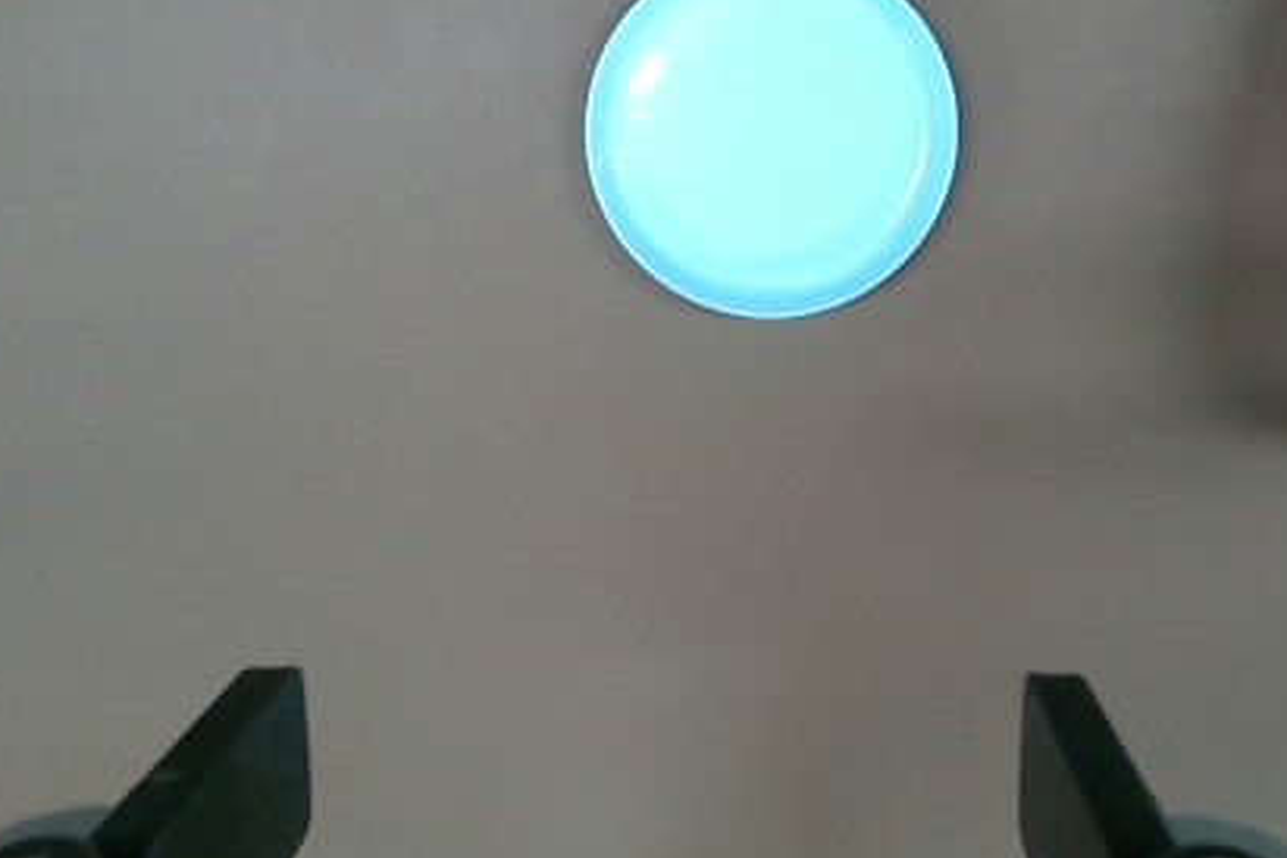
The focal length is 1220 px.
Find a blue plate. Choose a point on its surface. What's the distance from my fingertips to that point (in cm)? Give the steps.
Where the fingertips would meet: at (663, 742), depth ≈ 16.4 cm
Blue plate: at (775, 111), depth ≈ 61.1 cm
Ahead = object depth - fingertip depth = 61.1 - 16.4 = 44.7 cm
Right of the fingertips ≈ 2.8 cm
Down from the fingertips ≈ -14.9 cm
Total distance = sqrt(ahead^2 + right^2 + down^2) = sqrt(44.7^2 + 2.8^2 + (-14.9)^2) = 47.2 cm
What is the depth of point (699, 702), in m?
0.662
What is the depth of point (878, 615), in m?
0.654
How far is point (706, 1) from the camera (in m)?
0.603
